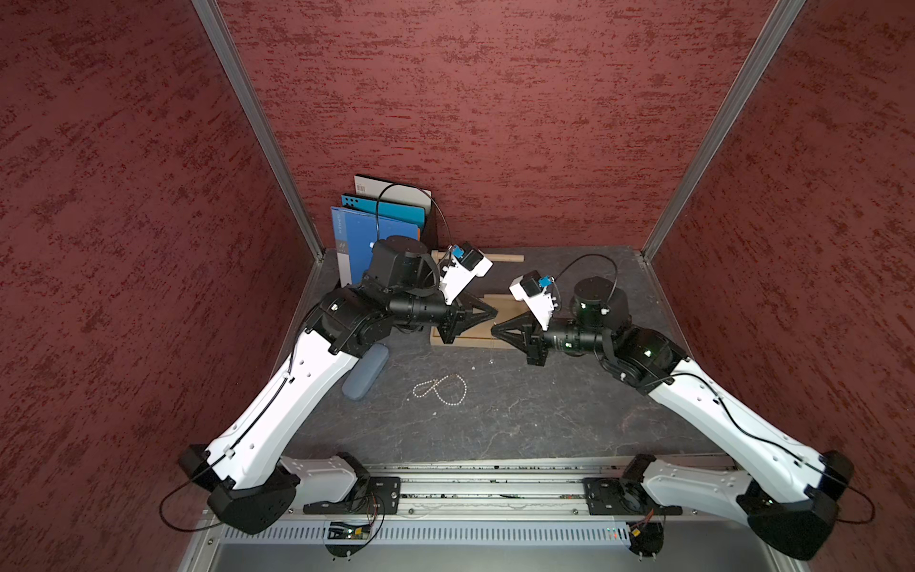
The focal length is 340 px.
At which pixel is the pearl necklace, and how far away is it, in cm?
(452, 390), 91.2 cm
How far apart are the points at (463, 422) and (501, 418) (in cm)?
9.4
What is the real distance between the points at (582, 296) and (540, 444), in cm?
49.9
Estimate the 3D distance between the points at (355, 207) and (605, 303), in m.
0.73
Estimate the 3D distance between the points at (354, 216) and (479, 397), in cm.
57.4
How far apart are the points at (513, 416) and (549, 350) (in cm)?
37.5
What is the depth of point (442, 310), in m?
0.52
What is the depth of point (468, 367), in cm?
95.3
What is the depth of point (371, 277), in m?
0.46
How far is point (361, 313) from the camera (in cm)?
42.2
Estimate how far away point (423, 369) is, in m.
0.95
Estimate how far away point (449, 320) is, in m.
0.51
